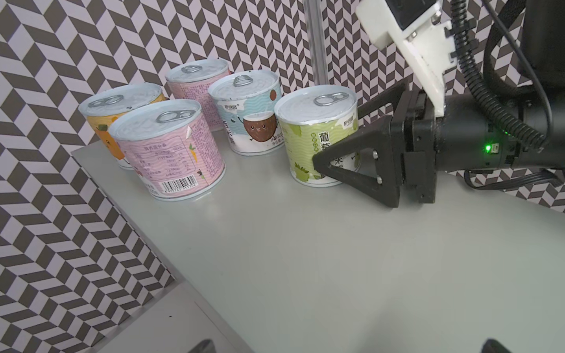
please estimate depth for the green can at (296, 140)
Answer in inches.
9 inches.

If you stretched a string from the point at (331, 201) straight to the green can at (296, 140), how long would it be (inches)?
2 inches.

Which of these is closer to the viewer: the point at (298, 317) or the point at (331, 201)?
The point at (298, 317).

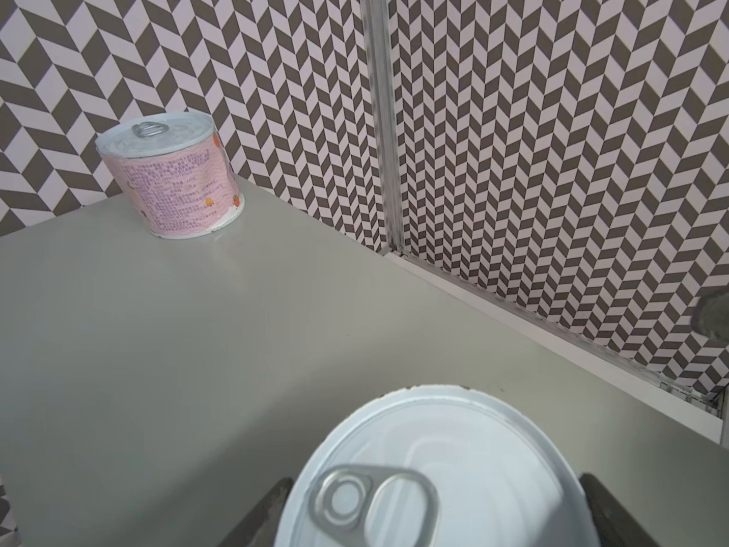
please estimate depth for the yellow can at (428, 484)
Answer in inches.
3 inches.

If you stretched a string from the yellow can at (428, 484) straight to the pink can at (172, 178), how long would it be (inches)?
10 inches.

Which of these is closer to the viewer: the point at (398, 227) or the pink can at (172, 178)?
The pink can at (172, 178).

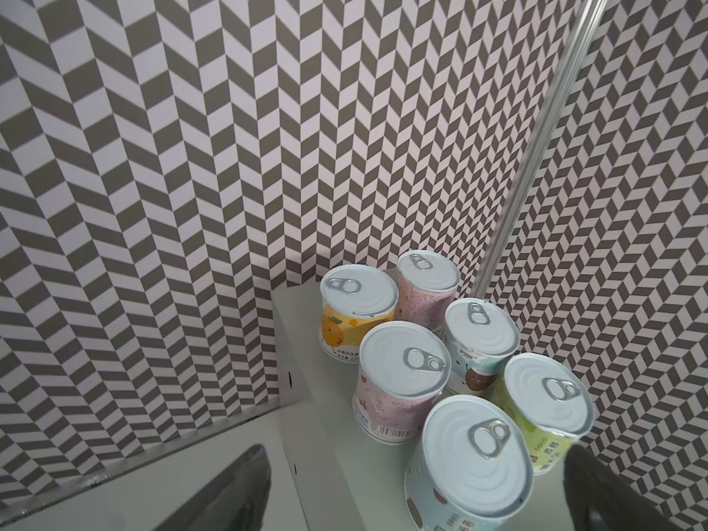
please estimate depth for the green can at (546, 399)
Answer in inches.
8 inches.

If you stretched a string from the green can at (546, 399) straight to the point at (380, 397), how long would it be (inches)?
5 inches.

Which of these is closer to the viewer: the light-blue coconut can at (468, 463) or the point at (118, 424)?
The light-blue coconut can at (468, 463).

